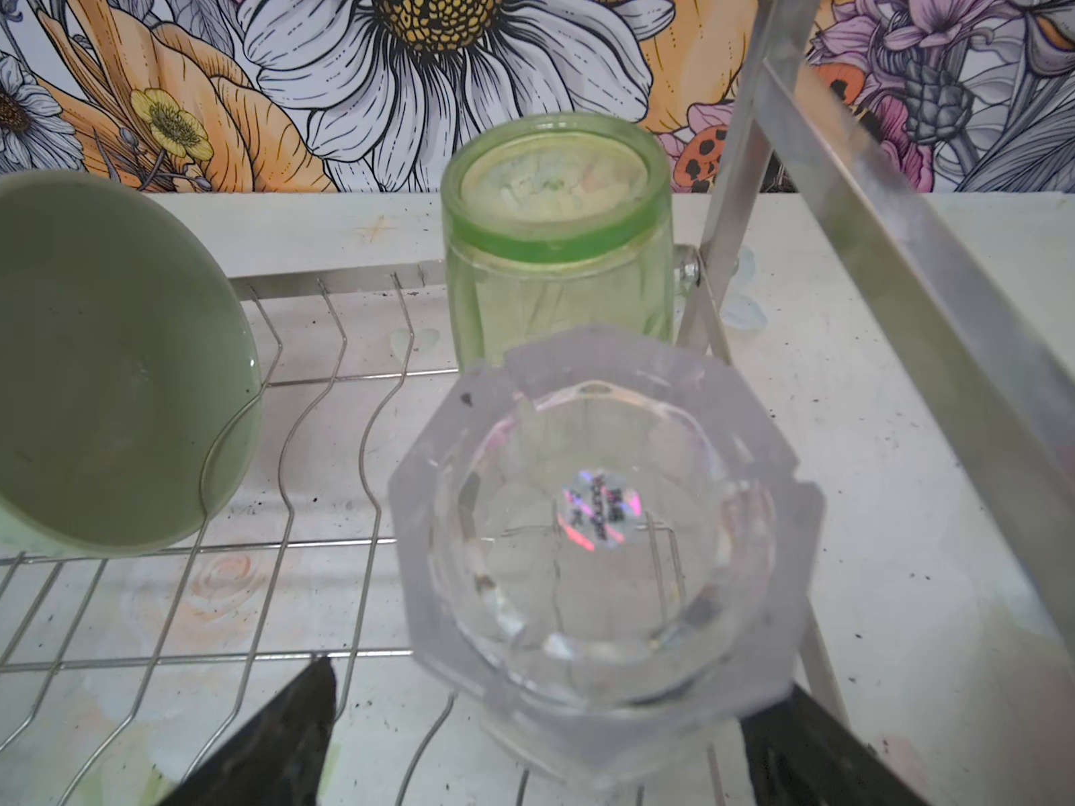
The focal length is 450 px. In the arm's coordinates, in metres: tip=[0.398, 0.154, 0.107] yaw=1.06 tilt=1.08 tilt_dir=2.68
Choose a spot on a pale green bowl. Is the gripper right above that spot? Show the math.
Pale green bowl: at (82, 367)
Where the gripper would land: (554, 723)
Gap right in the image ≈ -0.165 m
Gap up in the image ≈ 0.099 m
Image right, in the arm's axes = (cos(yaw), sin(yaw)) = (cos(1.06), sin(1.06)) = (0.489, 0.872)
Image up, in the arm's axes = (-sin(yaw), cos(yaw)) = (-0.872, 0.489)
Move = gap right × image right + gap up × image up = -0.165 × (0.489, 0.872) + 0.099 × (-0.872, 0.489) = (-0.167, -0.095) m
Target = tip + move = (0.398, 0.154) + (-0.167, -0.095) = (0.231, 0.059) m
Length of the move = √((-0.167)² + (-0.095)²) = 0.192 m
Lined up (within 0.02 m)? 0.192 ≥ 0.02, so no
